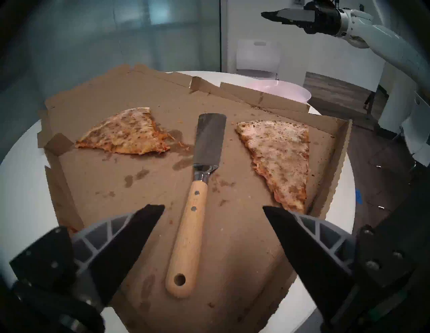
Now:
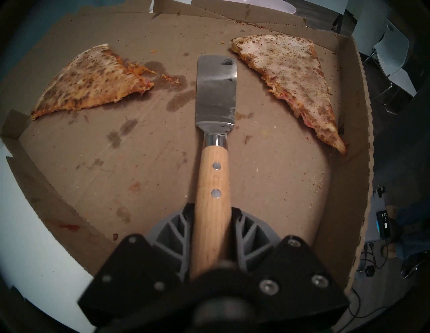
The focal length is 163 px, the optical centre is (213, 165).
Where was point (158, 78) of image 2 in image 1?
[175, 144]
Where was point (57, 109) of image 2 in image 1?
[97, 146]
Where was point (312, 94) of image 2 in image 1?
[288, 174]
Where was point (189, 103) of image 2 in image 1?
[189, 167]
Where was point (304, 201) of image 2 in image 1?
[254, 265]
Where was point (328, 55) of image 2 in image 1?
[325, 139]
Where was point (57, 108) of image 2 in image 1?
[98, 146]
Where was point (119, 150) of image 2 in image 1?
[128, 189]
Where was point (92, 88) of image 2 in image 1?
[127, 140]
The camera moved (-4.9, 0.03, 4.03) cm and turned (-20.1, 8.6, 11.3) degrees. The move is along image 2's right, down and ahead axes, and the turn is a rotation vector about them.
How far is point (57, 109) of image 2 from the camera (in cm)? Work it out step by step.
In image 1: (97, 146)
Lens distortion: too large to triangulate
Depth ≈ 17.5 cm
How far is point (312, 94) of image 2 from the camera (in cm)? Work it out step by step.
In image 1: (288, 174)
Lens distortion: too large to triangulate
Depth ≈ 16.6 cm
